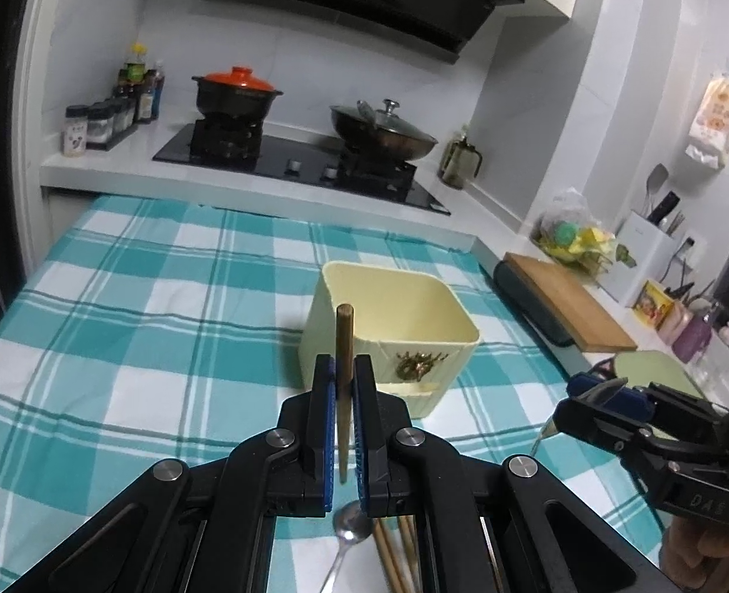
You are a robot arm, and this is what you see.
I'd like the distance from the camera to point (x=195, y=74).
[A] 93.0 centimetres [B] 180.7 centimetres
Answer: [A] 93.0 centimetres
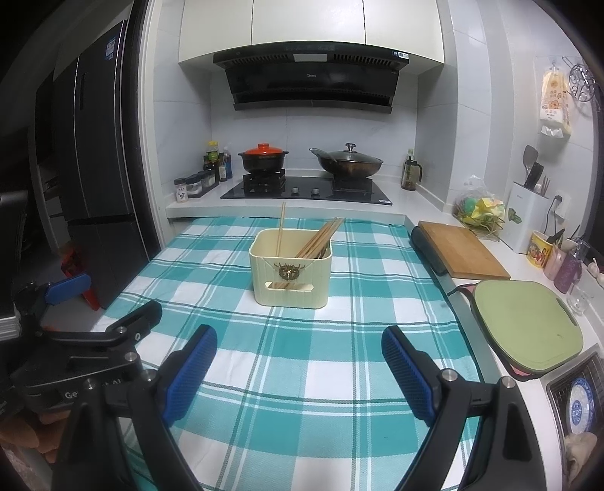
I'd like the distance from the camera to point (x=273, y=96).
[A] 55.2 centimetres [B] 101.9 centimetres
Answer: [B] 101.9 centimetres
